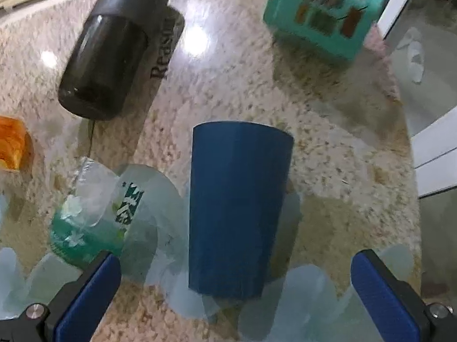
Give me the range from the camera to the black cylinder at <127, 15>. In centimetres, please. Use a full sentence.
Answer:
The black cylinder at <127, 15> has a depth from the camera of 21 cm.
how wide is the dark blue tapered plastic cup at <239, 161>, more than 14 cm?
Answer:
No
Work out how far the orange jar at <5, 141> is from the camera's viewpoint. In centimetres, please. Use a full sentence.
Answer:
In this image, the depth of the orange jar at <5, 141> is roughly 21 cm.
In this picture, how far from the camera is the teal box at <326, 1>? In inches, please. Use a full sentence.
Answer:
In camera coordinates, the teal box at <326, 1> has a depth of 7 in.
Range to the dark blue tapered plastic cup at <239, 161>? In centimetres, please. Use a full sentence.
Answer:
The camera is separated from the dark blue tapered plastic cup at <239, 161> by 17 cm.
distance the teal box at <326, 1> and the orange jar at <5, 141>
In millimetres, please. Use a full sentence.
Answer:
A string stretched from the teal box at <326, 1> to the orange jar at <5, 141> would measure 328 mm.
